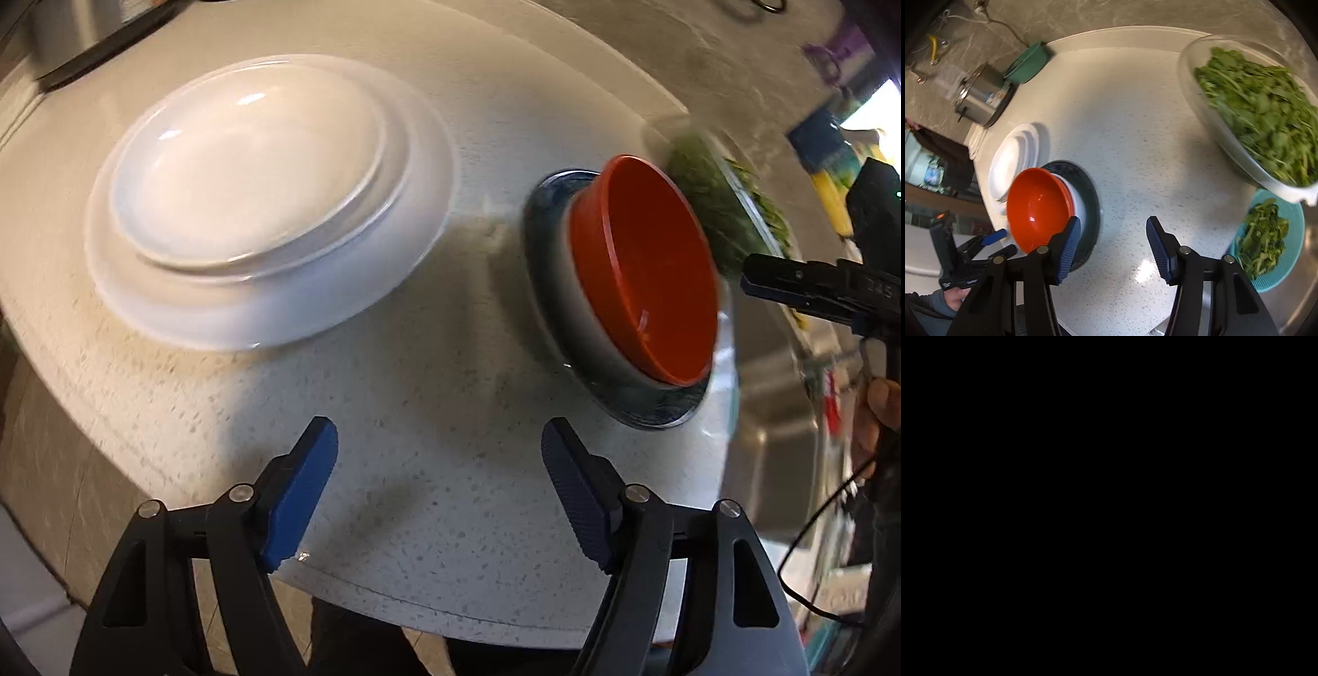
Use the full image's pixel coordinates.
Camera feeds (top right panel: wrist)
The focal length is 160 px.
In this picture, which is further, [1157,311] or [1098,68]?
[1098,68]

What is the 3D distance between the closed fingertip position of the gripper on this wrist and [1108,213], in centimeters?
8.9

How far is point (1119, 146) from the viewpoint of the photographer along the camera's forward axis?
236mm

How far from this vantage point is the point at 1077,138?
10.71 inches

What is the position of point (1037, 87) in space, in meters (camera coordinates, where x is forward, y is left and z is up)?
(0.411, 0.245, 0.293)

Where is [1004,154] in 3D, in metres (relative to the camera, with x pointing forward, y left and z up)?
(0.319, 0.266, 0.057)

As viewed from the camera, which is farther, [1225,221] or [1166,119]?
[1166,119]

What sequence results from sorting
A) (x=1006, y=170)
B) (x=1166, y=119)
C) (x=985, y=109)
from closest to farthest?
1. (x=1166, y=119)
2. (x=1006, y=170)
3. (x=985, y=109)

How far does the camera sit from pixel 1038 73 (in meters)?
0.455

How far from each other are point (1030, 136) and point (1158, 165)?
267mm

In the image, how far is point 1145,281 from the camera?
173mm

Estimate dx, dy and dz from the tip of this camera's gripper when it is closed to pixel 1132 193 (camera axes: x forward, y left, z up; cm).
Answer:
(8.2, -2.5, 1.7)

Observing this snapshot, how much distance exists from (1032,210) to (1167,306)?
23.9 centimetres

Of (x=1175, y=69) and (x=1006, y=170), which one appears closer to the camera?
(x=1175, y=69)

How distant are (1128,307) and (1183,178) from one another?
0.643 ft

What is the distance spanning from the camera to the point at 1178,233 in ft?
0.576

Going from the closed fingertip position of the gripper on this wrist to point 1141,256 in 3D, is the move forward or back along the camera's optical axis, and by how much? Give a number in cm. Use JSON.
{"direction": "forward", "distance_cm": 5.6}

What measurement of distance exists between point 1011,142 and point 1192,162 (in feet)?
1.209

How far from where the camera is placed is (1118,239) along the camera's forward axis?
0.664 ft

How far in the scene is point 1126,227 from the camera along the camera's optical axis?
202mm

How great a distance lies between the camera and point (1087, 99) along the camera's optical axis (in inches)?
11.44

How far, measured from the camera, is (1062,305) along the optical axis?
0.669 ft

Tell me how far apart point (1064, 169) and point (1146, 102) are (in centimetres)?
16.8

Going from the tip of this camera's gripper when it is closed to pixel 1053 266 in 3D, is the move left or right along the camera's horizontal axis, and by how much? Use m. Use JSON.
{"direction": "left", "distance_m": 0.031}

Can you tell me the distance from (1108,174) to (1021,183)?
128mm

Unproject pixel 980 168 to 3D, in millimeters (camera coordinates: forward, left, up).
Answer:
(450, 506, 36)

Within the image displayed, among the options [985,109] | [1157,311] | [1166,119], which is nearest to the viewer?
[1157,311]
